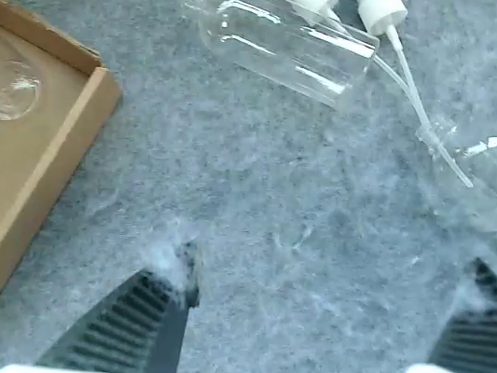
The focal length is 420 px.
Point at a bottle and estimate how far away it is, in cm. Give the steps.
Position in the image: (255, 28)
Endpoints: (256, 72), (288, 0)
Apparent size = √((288 - 256)² + (72 - 0)²) = 79 px
True size ≈ 4.9 cm
Depth = focal length · true size / apparent size = 420 · 4.9 / 79 = 26.1 cm
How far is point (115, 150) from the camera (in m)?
0.253
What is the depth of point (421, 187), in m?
0.243
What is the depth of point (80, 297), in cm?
24.5
